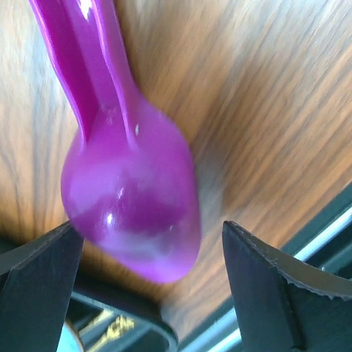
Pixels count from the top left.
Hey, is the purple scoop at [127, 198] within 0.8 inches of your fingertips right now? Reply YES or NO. NO
